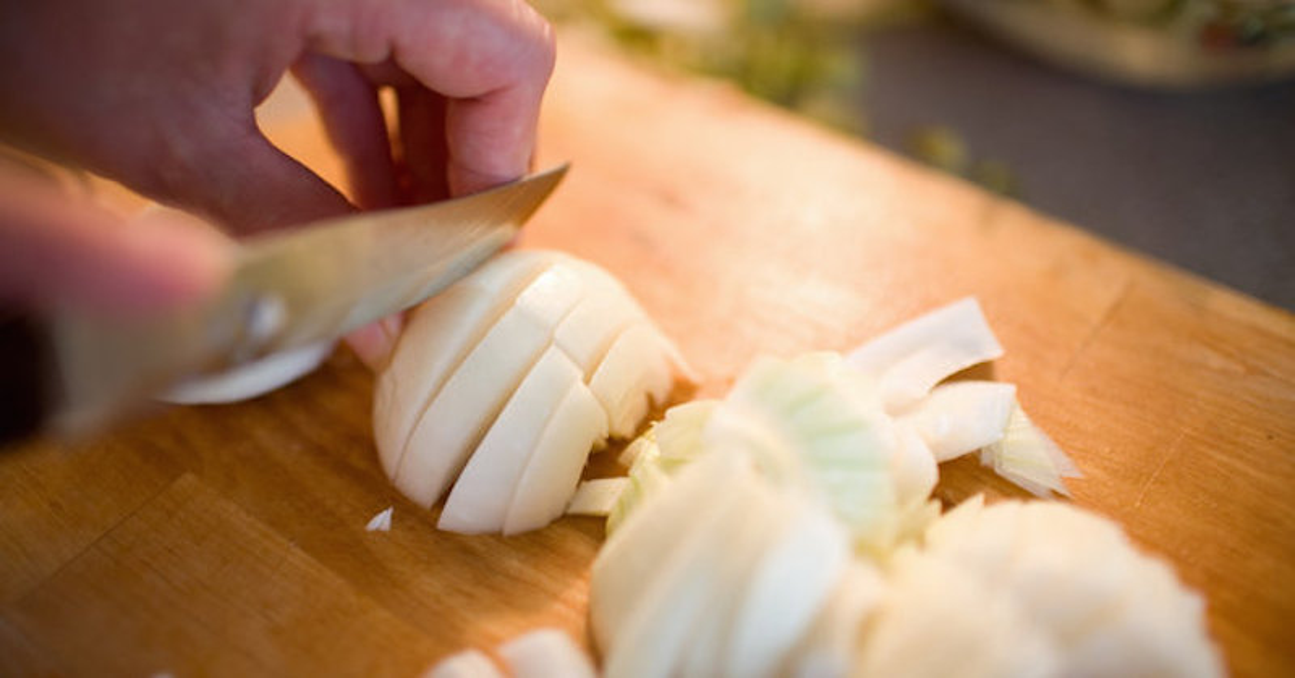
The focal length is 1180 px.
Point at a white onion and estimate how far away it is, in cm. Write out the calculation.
Location: (517, 387)
Edge pixels: (397, 487), (630, 296)
Size in the image = √((630 - 397)² + (487 - 296)²) = 301 px
Physical size ≈ 6.3 cm
Depth = focal length × physical size / size in the image = 1180 × 6.3 / 301 = 24.7 cm
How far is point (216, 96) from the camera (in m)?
0.237
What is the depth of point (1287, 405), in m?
0.266
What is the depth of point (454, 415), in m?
0.244
